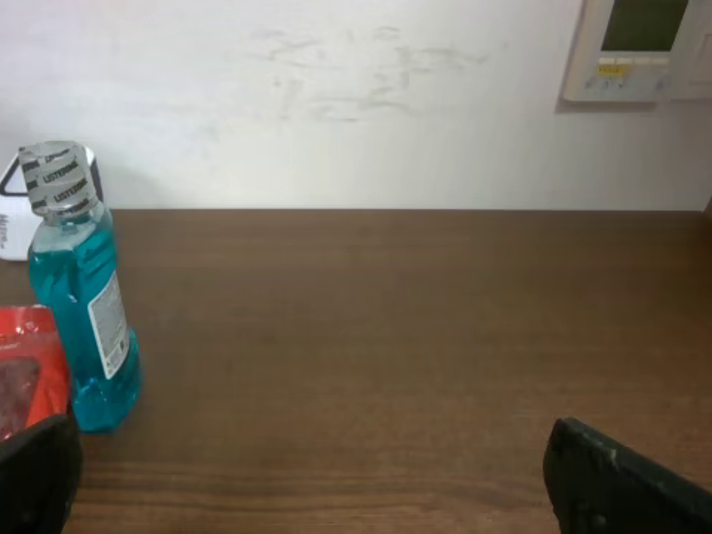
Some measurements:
What's the depth to the point at (249, 327), in inches? Just the number. -> 15.8
From the camera's viewpoint, is the point at (24, 364) closer in than the point at (555, 307)? -> Yes.
Which is nearer in depth, the point at (106, 67) or the point at (321, 422)? -> point at (321, 422)
Quick one: the point at (395, 109) nearer the lens than the point at (181, 393)? -> No.
